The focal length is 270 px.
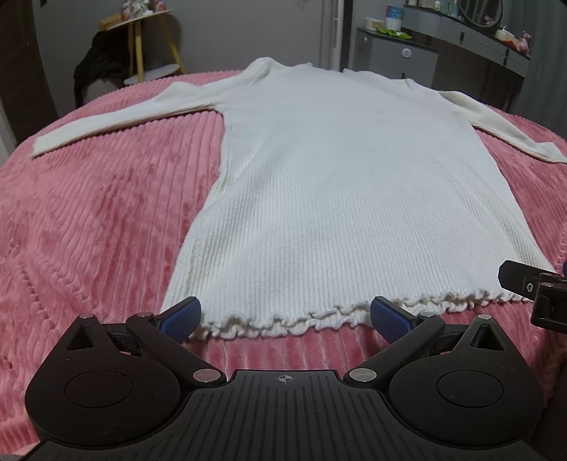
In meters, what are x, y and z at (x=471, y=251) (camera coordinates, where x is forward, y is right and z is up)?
(0.170, 0.147, -0.014)

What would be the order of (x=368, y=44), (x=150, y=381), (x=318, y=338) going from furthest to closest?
(x=368, y=44) → (x=318, y=338) → (x=150, y=381)

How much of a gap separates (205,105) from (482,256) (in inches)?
14.74

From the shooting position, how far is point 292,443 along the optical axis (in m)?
0.040

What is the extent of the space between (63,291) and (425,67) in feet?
5.652

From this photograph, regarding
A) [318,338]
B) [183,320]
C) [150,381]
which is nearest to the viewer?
[150,381]

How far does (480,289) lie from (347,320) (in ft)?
0.337

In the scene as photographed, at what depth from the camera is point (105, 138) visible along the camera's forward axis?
0.320 meters

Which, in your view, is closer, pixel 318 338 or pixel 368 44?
pixel 318 338

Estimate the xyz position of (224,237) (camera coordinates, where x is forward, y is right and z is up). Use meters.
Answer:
(0.182, -0.041, -0.002)

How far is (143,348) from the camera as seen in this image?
0.242 feet

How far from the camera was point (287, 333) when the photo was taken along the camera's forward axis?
14.3cm

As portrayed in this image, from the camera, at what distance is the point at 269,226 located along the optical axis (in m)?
0.189

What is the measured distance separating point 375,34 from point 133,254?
151.5 centimetres

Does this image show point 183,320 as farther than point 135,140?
No

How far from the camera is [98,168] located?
27.1cm

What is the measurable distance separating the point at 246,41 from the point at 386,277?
1.927 meters

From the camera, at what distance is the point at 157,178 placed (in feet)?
0.790

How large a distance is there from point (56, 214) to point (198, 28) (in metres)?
1.845

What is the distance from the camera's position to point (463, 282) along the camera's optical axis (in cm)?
15.2

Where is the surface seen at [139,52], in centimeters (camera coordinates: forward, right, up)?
(111.7, -85.4, 107.4)

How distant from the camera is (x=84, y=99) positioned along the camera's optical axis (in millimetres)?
1257

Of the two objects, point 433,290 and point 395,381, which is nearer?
point 395,381
